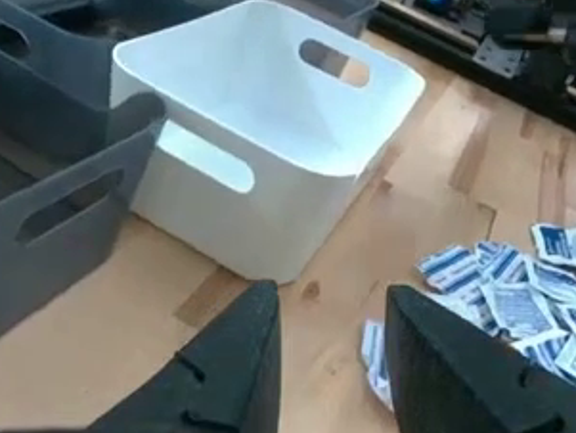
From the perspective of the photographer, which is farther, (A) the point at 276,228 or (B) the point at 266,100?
(B) the point at 266,100

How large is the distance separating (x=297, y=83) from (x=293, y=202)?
189mm

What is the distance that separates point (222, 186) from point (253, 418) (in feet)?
0.79

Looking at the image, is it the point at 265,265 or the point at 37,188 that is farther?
the point at 265,265

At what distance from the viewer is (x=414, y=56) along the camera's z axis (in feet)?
2.36

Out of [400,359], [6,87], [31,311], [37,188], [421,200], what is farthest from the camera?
[421,200]

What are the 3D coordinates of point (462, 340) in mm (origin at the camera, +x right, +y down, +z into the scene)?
(23, 16, 83)

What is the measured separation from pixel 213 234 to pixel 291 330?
0.06 meters

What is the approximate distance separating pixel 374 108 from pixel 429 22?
33.9 cm

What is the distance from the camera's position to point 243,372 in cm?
7.3

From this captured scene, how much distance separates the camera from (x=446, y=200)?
1.565 ft

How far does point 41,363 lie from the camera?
0.27m

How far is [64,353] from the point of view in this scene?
275 mm

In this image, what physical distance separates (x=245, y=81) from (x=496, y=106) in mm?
334

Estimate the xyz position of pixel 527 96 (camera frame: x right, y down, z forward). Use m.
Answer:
(0.265, -0.133, 0.684)

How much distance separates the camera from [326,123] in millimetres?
468

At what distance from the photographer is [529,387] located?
0.229 ft

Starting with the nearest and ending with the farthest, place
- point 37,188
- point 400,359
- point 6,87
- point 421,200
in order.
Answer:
1. point 400,359
2. point 37,188
3. point 6,87
4. point 421,200

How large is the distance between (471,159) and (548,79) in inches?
7.81

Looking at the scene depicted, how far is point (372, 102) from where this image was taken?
447 millimetres

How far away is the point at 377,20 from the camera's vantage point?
28.60 inches

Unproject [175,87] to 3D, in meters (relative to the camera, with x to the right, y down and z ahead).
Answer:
(-0.070, -0.081, 0.383)

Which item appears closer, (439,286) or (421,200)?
(439,286)
